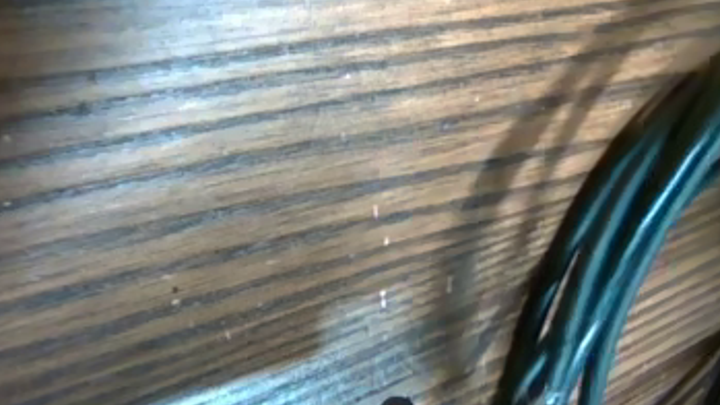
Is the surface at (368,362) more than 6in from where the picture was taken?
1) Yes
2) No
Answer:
2) No
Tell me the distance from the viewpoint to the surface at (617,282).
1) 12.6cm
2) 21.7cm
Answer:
1) 12.6cm
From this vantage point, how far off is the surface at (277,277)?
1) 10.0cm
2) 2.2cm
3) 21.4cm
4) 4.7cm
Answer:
1) 10.0cm
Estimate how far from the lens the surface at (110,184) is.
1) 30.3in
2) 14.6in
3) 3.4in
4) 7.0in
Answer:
3) 3.4in
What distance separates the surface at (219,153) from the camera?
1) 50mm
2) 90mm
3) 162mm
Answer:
2) 90mm
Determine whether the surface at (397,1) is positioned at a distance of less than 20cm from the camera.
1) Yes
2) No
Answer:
1) Yes
